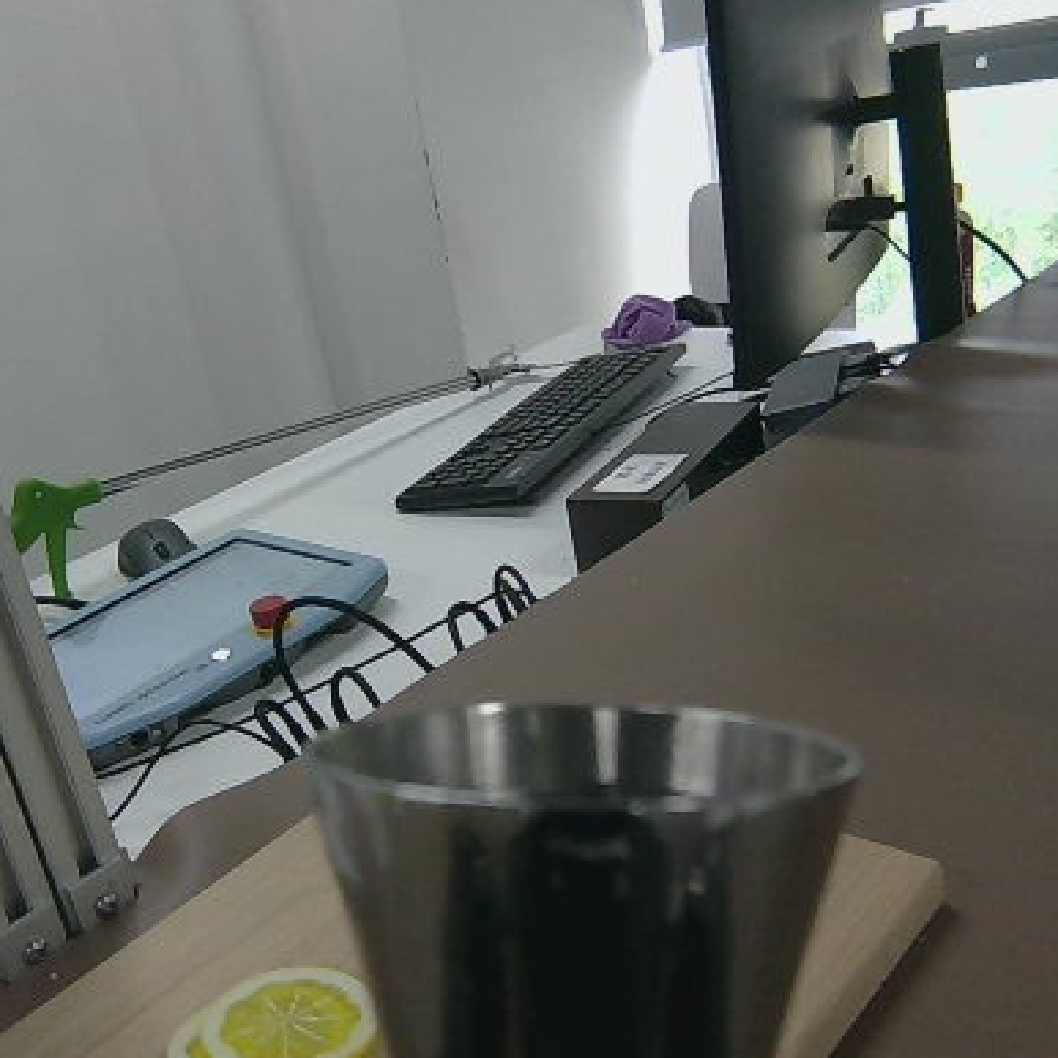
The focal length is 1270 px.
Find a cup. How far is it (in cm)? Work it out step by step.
Location: (586, 887)
Edges: (356, 934), (805, 934)
Apparent span = 805 - 356 = 449 px
Actual span: about 3.6 cm
Depth = focal length * actual span / apparent span = 1270 * 3.6 / 449 = 10.2 cm
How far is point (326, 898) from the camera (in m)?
0.489
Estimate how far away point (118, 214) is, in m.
2.653
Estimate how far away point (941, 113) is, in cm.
104.4
